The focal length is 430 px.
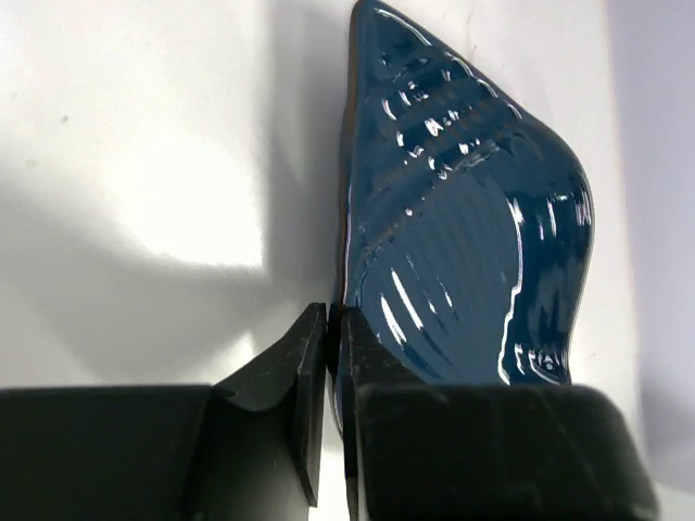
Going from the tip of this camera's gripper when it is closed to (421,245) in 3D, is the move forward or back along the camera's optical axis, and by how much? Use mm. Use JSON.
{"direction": "forward", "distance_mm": 33}

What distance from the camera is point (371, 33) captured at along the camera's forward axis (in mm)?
157

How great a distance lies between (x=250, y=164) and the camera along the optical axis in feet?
0.45

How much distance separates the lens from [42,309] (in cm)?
10.7

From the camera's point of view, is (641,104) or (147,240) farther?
(641,104)

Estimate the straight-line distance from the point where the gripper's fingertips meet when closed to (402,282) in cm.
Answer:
4.1

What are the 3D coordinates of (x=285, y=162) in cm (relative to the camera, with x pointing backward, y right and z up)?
(-14.4, -2.2, 3.5)

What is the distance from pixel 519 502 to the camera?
0.03 metres

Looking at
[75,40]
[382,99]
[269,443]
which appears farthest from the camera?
[382,99]

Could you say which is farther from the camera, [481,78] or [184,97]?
[481,78]

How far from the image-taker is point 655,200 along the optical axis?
13.42 inches

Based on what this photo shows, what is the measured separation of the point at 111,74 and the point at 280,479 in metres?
0.10

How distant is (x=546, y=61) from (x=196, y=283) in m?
0.23

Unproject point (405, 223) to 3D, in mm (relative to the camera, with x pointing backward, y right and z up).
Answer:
(-176, 23, 18)

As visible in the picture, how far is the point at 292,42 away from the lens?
5.40 inches

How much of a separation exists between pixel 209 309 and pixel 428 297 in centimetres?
9.5

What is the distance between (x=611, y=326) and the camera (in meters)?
0.39

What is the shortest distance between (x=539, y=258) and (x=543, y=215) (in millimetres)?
24

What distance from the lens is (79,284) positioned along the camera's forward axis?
0.365ft

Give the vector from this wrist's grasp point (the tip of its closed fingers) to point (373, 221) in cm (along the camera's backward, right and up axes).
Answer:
(-1.7, 1.5, 3.4)

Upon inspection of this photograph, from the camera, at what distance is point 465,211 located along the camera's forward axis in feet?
0.64

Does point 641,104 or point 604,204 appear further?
point 604,204

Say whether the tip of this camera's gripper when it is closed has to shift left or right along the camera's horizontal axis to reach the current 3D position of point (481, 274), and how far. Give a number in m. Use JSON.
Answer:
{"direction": "right", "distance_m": 0.070}

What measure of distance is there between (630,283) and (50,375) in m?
0.45

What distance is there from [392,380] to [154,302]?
3.13 inches

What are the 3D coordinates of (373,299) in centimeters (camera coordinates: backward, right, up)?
(-17.0, 0.9, -1.3)

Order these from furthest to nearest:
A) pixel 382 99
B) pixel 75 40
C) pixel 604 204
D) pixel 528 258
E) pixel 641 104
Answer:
pixel 604 204
pixel 641 104
pixel 528 258
pixel 382 99
pixel 75 40
